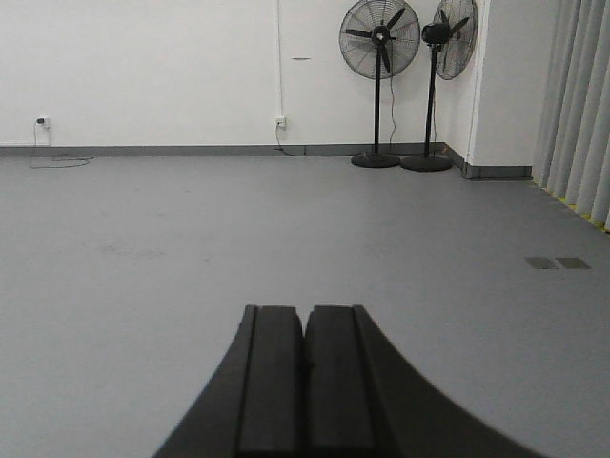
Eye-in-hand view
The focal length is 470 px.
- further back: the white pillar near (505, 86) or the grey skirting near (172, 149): the grey skirting
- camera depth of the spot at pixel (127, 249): 2.39 metres
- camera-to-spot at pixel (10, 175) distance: 3.72 metres
